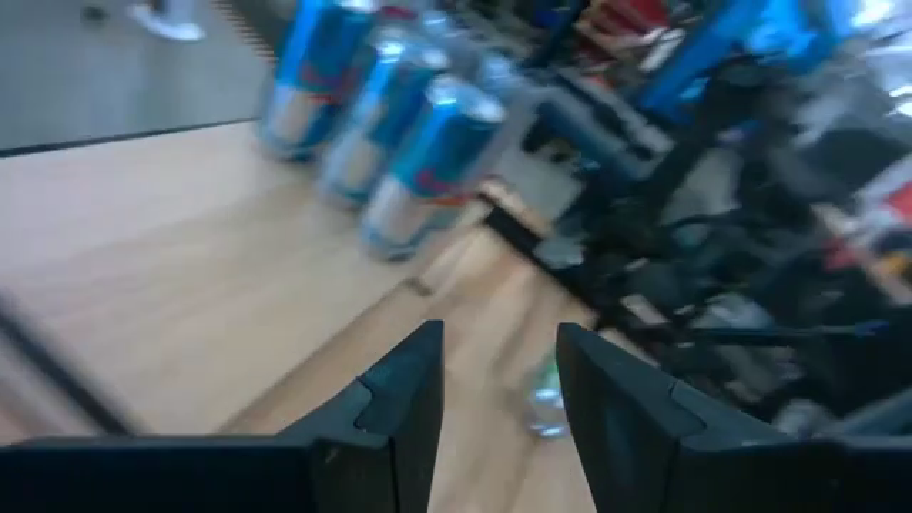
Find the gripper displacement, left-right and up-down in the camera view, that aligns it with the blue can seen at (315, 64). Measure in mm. Left 114 millimetres, up 75 millimetres
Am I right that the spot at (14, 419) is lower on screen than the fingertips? Yes
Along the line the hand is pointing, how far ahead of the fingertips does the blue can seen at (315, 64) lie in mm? 260 millimetres
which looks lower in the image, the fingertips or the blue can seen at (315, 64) The fingertips
